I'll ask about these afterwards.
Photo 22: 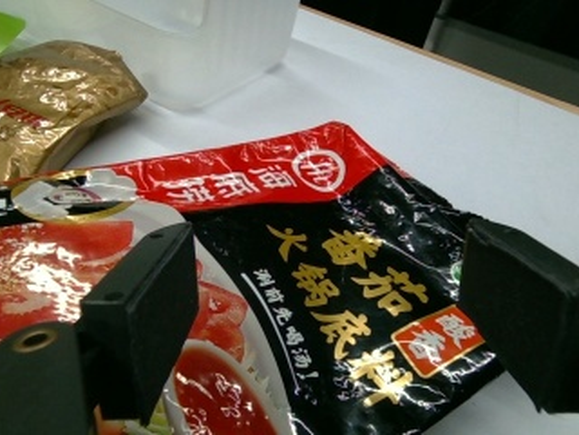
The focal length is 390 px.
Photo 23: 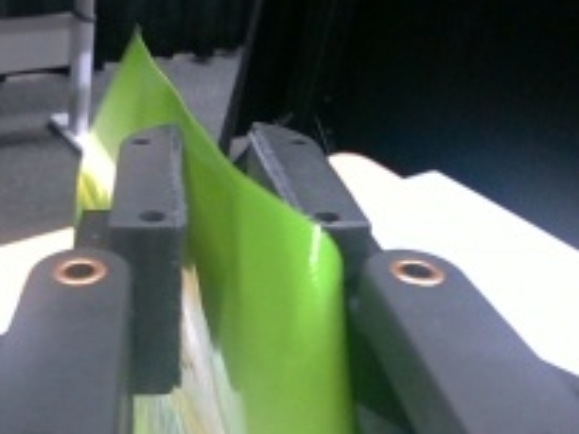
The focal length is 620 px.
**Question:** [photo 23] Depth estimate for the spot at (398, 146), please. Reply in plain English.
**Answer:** I'd estimate 134 cm.

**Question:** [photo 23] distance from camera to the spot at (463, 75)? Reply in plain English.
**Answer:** Roughly 116 cm from the viewpoint.

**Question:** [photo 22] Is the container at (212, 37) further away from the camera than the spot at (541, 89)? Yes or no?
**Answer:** no

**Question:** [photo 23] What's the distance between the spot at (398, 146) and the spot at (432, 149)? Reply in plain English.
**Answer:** It comes to 10 cm.

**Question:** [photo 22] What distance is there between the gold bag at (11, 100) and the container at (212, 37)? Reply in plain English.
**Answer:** About 11 cm, straight-line.

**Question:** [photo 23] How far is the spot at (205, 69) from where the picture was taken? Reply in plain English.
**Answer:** The spot at (205, 69) sits about 263 cm away.

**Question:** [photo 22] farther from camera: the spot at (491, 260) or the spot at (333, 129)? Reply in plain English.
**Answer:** The farther one is the spot at (333, 129).

